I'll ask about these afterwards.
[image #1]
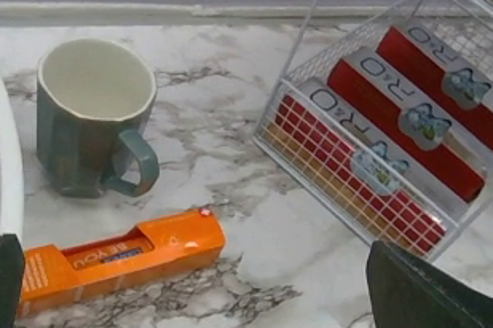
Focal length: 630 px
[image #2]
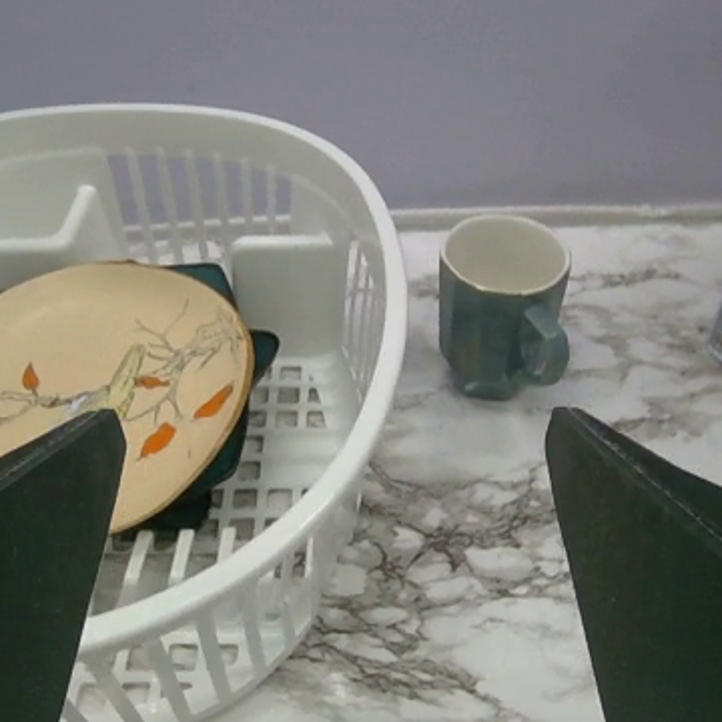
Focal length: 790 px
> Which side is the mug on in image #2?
Right
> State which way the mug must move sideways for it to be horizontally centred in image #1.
Right
